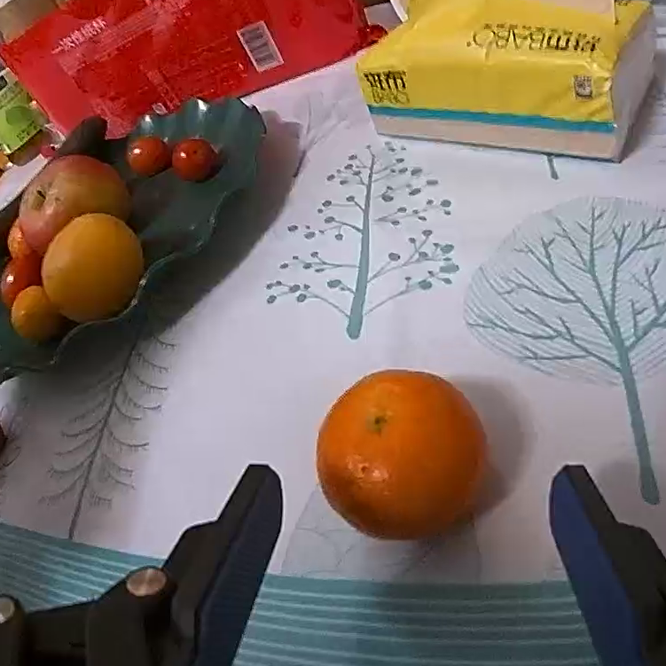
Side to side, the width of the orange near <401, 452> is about 4 centimeters.
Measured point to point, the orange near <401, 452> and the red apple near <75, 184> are 24 centimeters apart.
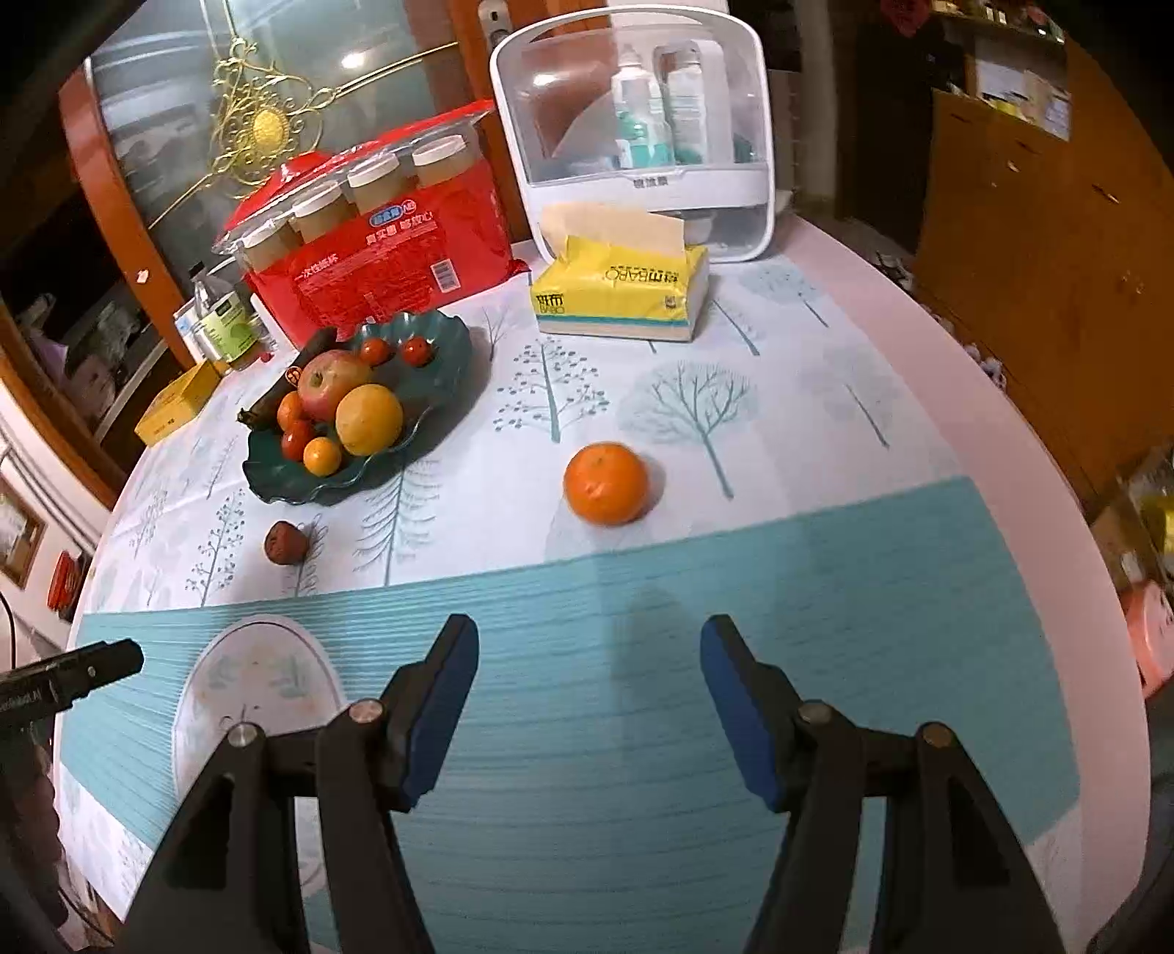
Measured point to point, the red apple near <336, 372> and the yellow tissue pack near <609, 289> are 22 centimeters apart.
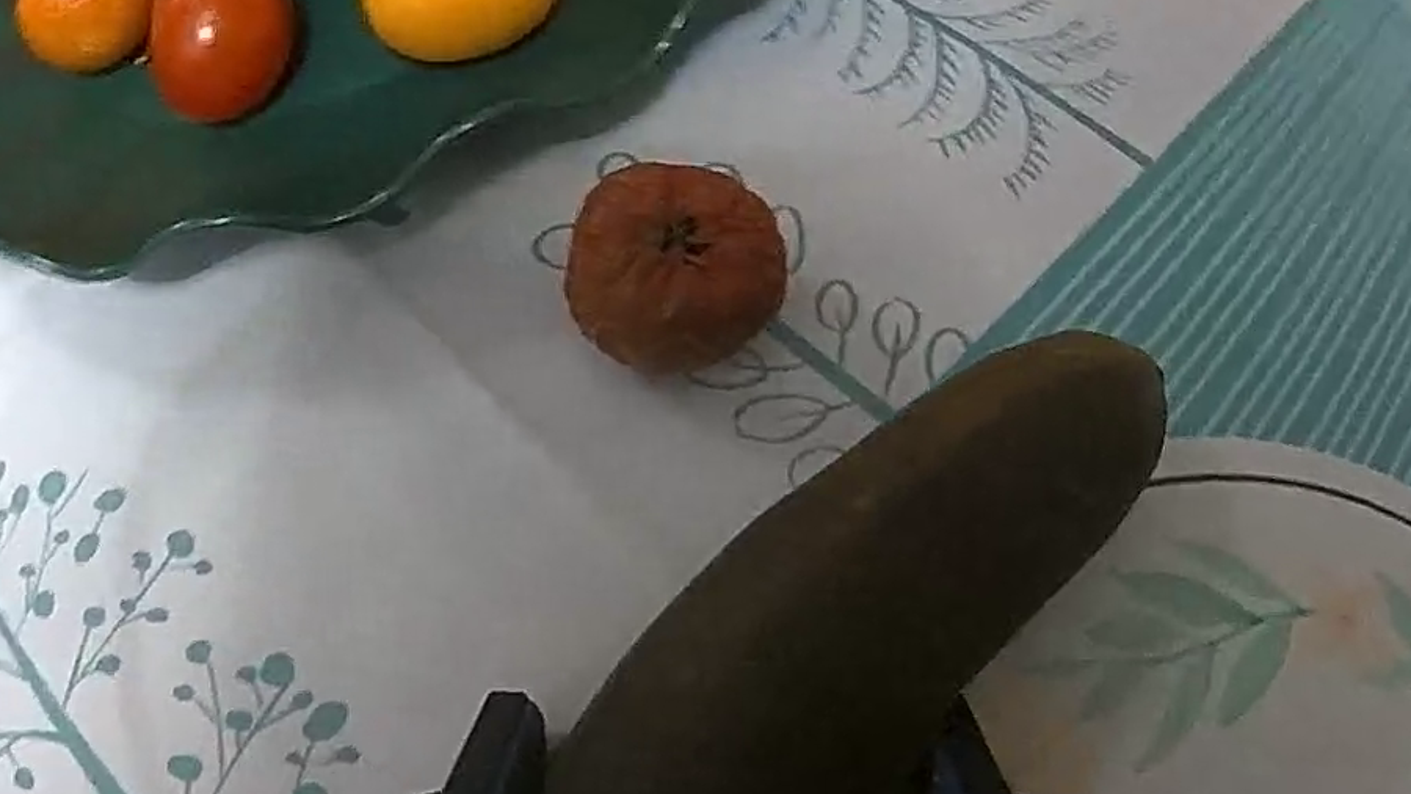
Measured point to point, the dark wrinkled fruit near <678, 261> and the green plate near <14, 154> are 15 centimeters apart.
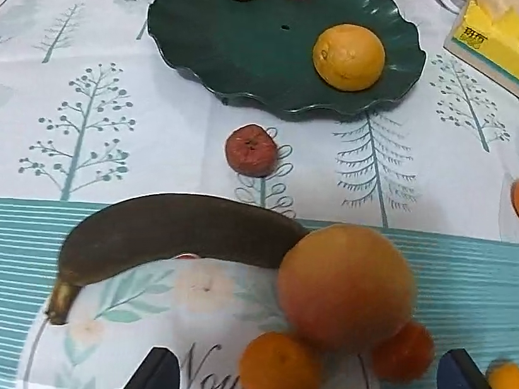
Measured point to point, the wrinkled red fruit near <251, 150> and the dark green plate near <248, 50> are 12 centimeters apart.
